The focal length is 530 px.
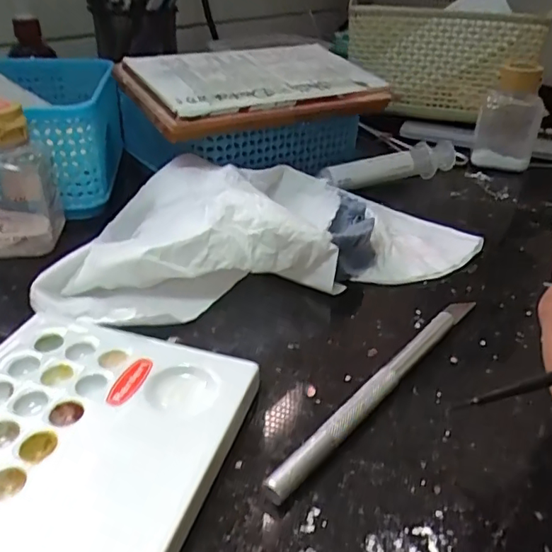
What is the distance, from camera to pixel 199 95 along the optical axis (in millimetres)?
293

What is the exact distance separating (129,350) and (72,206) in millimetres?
139

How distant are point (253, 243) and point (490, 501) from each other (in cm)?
13.4

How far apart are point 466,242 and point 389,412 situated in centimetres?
13.4

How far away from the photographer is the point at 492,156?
0.40m

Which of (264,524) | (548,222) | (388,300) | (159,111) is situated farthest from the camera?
(548,222)

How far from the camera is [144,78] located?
1.008 feet

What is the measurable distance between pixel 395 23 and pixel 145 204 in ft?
0.92

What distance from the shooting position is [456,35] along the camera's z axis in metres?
0.43

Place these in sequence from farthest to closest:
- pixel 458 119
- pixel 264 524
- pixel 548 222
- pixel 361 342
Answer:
pixel 458 119
pixel 548 222
pixel 361 342
pixel 264 524

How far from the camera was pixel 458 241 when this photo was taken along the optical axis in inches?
11.46

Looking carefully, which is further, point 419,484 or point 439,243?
point 439,243

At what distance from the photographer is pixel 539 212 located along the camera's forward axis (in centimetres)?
33.6

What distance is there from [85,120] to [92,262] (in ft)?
0.31

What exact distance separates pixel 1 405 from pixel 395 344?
0.15 metres

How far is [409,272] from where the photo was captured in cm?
26.5

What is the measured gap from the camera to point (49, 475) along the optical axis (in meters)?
0.15

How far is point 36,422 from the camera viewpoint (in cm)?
16.7

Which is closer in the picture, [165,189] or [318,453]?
[318,453]

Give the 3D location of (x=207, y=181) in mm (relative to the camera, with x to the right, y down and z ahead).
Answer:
(-35, -47, 268)

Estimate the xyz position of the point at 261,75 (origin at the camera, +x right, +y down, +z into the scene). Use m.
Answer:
(-0.009, -0.124, 0.330)

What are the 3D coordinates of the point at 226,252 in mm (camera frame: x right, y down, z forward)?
(-21, -10, 230)
